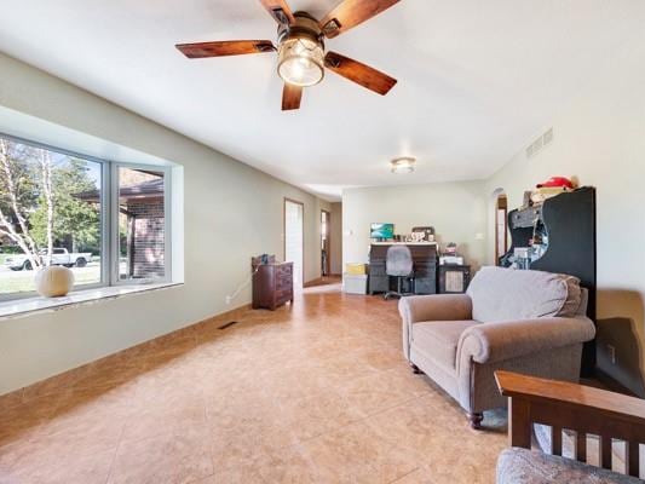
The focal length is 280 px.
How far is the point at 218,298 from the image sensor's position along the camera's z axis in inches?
155

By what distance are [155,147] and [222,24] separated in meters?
1.84

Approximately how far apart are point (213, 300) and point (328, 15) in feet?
11.5

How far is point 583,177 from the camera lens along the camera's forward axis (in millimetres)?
2189

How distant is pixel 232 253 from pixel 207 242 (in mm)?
536

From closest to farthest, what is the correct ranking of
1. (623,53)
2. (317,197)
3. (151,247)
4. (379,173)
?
(623,53)
(151,247)
(379,173)
(317,197)

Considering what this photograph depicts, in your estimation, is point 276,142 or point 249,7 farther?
point 276,142

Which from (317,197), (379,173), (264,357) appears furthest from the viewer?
(317,197)

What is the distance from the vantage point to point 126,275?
3192 mm

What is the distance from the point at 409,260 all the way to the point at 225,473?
426cm

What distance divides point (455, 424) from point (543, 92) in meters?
2.61

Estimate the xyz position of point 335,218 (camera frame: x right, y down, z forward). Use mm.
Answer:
(433, -727, 8584)

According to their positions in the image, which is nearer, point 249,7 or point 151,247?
point 249,7

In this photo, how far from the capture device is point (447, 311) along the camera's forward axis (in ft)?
7.62

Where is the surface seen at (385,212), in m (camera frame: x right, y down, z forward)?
(1.42, -0.66, 6.12)

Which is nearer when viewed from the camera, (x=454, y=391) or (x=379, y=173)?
(x=454, y=391)

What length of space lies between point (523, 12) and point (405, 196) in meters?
4.62

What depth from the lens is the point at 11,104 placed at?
2.01 m

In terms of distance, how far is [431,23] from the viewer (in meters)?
1.54

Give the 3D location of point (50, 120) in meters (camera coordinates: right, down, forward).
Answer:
(-2.07, -0.93, 2.20)

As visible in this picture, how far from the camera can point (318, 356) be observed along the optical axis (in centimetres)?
265

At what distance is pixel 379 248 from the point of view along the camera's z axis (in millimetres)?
5777

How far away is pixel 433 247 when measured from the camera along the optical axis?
17.9 feet
